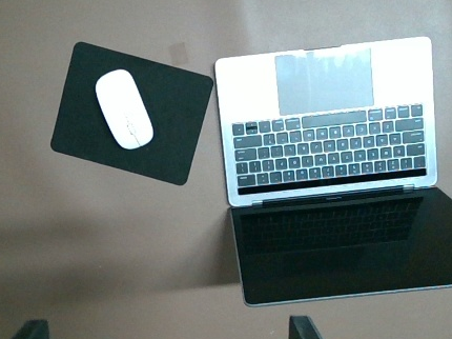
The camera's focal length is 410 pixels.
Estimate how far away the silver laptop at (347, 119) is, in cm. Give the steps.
Actual size ≈ 29.9 cm
Edges: (222, 133), (433, 111)
Size in pixels = sqrt((433 - 222)^2 + (133 - 111)^2) = 212 px
Depth = focal length * actual size / size in pixels = 410 * 29.9 / 212 = 57.8 cm
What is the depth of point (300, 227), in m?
0.53
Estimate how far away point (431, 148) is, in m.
0.58
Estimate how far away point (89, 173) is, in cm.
59.7
